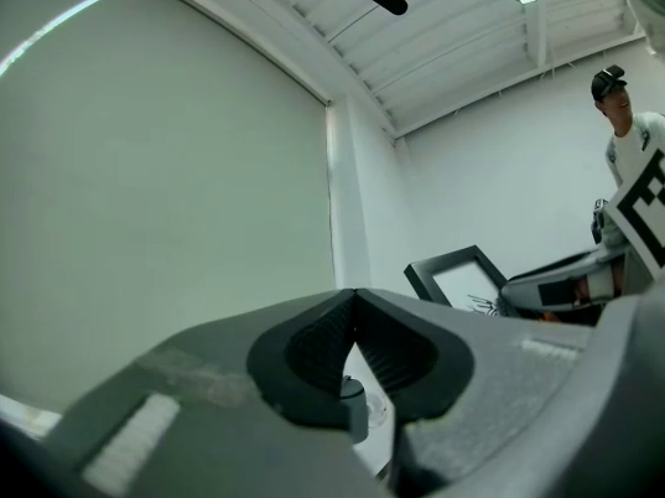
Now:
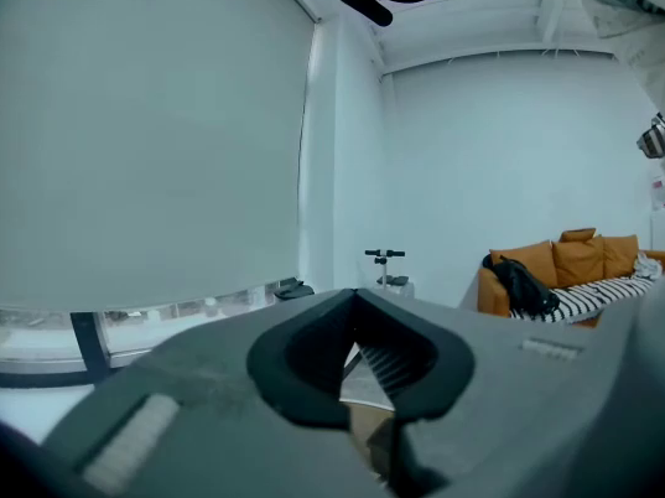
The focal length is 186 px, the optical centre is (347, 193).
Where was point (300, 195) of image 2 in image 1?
[335, 284]
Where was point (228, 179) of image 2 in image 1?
[266, 286]
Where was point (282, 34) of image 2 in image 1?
[298, 123]
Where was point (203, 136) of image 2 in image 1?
[238, 249]
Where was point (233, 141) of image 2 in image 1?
[267, 247]
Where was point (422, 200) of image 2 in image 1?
hidden
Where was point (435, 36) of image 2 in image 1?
[437, 91]
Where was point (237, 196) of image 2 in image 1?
[276, 301]
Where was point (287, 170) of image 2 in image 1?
[321, 262]
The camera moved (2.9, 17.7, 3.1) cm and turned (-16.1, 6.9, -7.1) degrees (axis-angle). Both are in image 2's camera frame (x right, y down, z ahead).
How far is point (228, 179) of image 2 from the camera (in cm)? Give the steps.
In image 1: (266, 286)
Lens distortion: too large to triangulate
Depth: about 61.9 cm
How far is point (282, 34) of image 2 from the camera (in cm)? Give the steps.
In image 1: (298, 123)
Lens distortion: too large to triangulate
Depth: about 88.3 cm
